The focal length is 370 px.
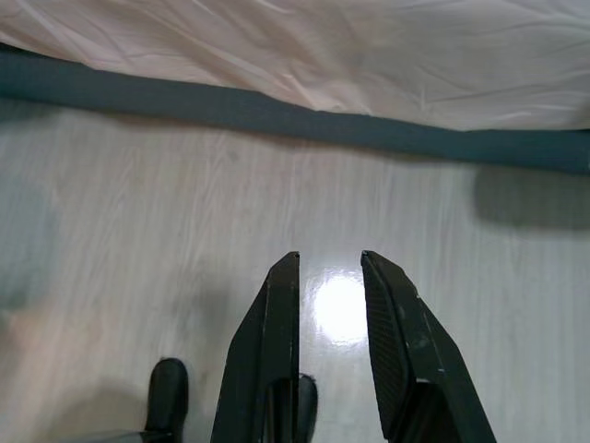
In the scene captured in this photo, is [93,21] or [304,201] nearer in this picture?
[93,21]

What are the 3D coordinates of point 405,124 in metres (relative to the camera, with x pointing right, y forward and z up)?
(0.188, 0.637, 0.159)

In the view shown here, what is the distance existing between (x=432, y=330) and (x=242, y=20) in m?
0.453

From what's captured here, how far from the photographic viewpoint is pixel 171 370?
662 mm

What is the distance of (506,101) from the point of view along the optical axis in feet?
1.629

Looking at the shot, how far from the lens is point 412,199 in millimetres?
740

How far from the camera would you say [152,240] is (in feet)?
2.382

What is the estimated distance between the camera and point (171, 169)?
757mm

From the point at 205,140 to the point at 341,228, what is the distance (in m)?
0.332

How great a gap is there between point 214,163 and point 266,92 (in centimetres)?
25.0

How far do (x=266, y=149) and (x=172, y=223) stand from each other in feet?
0.787

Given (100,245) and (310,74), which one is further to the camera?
(100,245)

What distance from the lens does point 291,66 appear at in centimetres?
50.2

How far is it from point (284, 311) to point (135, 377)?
2.339ft

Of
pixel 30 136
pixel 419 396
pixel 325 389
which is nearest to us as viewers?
pixel 419 396

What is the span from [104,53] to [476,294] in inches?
28.94

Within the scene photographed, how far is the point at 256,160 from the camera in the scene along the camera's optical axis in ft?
2.488

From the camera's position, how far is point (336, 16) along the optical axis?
414mm

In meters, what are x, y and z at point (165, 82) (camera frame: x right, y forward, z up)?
(-0.217, 0.621, 0.225)

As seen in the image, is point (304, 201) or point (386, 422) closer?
point (386, 422)

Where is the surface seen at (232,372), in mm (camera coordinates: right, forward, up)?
(-12, 72, -30)

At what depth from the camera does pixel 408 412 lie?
2.79 inches

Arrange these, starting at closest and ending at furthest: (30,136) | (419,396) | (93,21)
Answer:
(419,396) → (93,21) → (30,136)
